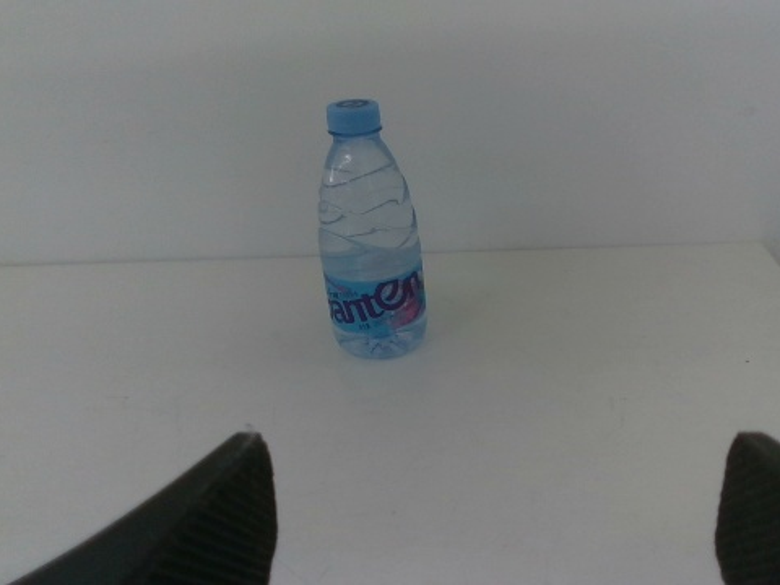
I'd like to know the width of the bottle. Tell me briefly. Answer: The bottle is roughly 6.2 cm across.
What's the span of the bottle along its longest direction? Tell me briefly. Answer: The actual length of the bottle is close to 16.8 cm.
